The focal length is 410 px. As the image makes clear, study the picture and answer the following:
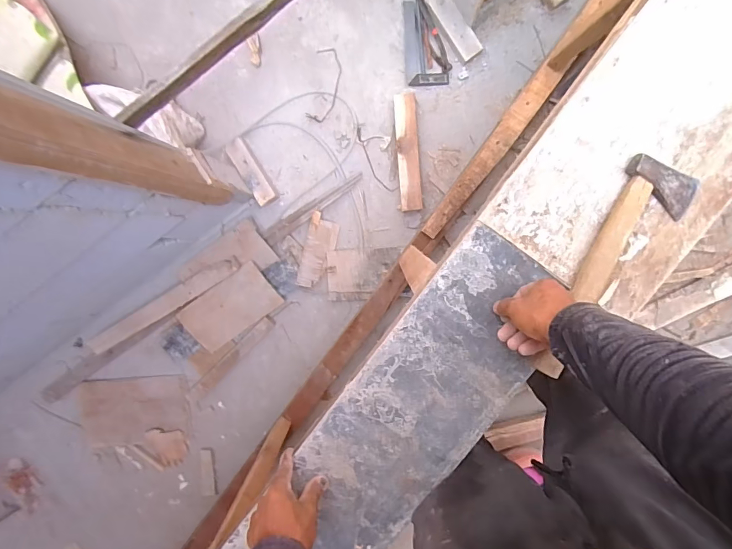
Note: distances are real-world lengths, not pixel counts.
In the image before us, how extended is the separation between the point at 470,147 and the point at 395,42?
1.182ft

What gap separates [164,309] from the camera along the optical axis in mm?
1192

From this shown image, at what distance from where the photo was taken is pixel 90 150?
566 millimetres

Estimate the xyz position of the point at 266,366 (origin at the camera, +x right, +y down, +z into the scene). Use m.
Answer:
(-0.315, 0.291, 1.287)

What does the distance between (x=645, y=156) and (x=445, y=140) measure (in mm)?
687

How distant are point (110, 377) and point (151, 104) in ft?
3.141

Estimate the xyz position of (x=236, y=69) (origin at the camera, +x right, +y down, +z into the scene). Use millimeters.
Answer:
(-367, -582, 1152)

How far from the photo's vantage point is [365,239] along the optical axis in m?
1.199

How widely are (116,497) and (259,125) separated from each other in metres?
1.362

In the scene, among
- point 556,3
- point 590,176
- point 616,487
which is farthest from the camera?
point 556,3

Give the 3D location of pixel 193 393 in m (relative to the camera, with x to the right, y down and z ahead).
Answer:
(-0.555, 0.381, 1.301)

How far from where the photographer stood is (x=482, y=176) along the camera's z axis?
107.3 cm

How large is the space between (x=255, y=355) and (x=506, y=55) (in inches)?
45.07

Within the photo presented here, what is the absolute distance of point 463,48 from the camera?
110.5 centimetres

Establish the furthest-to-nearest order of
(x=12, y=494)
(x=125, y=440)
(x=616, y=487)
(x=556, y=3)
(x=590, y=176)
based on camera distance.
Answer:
1. (x=12, y=494)
2. (x=125, y=440)
3. (x=556, y=3)
4. (x=590, y=176)
5. (x=616, y=487)

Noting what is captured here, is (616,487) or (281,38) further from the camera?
(281,38)

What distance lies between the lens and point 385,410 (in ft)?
1.954

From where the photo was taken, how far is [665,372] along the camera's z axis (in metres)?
0.308

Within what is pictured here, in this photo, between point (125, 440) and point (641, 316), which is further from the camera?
point (125, 440)

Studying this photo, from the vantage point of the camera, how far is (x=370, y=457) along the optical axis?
60.5cm

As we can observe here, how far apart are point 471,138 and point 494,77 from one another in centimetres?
17.3

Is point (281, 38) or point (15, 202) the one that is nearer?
point (15, 202)

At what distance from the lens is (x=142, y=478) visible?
140.6 centimetres
